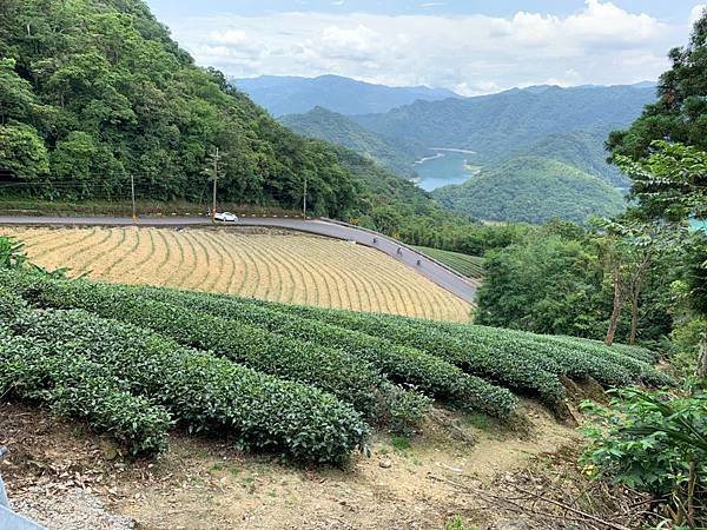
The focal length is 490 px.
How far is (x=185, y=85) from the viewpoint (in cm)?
4775

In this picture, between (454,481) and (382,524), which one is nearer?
(382,524)

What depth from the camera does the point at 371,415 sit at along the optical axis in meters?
5.78

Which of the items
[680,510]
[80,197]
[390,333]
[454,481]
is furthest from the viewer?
[80,197]

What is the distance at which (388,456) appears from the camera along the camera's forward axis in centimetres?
520

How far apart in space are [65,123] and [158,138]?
735cm

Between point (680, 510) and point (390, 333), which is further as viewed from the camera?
point (390, 333)

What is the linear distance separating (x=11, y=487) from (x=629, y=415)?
13.9ft

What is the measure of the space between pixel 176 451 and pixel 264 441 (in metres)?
0.80

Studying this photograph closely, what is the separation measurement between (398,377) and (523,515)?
2983 millimetres

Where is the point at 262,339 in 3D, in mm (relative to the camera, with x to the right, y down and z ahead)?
(-1237, 1013, 6602)

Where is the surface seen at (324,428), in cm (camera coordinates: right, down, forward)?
(-27, 152, 453)

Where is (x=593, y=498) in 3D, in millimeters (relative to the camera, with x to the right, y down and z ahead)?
(1620, 1580, 3293)

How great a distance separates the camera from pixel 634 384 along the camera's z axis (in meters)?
9.38

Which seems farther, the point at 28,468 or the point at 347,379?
the point at 347,379

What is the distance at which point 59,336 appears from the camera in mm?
5371

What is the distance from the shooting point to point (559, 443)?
6375 millimetres

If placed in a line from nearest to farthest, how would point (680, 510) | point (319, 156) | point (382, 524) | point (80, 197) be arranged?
point (680, 510)
point (382, 524)
point (80, 197)
point (319, 156)

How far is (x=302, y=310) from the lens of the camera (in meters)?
10.2

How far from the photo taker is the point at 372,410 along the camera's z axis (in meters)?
5.80

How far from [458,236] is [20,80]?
4832 centimetres

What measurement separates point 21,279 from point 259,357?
417 cm

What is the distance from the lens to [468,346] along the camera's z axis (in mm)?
7840
